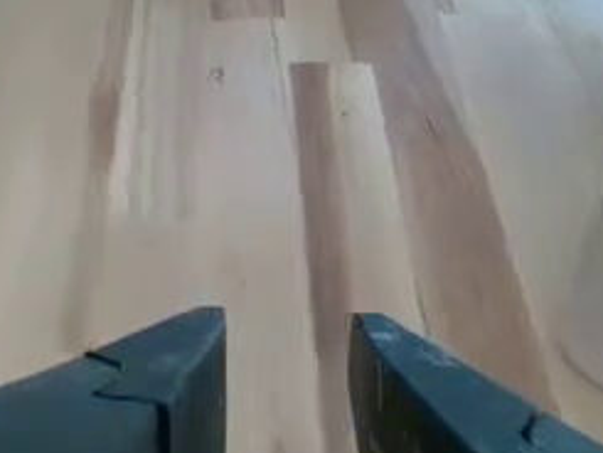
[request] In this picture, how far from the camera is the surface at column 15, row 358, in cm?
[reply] The distance between the lens and the surface at column 15, row 358 is 29.8cm.
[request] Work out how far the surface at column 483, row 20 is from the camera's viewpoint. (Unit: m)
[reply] The surface at column 483, row 20 appears at a camera distance of 0.467m.
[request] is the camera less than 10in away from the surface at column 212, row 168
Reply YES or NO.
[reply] NO
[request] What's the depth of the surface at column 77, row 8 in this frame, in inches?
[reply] Looking through the camera, the surface at column 77, row 8 is about 17.6in away.
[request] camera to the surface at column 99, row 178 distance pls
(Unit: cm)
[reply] Relative to the camera, the surface at column 99, row 178 sits at a depth of 36.2cm.
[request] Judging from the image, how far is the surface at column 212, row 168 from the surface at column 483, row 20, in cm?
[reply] distance from the surface at column 212, row 168 to the surface at column 483, row 20 is roughly 19.6cm
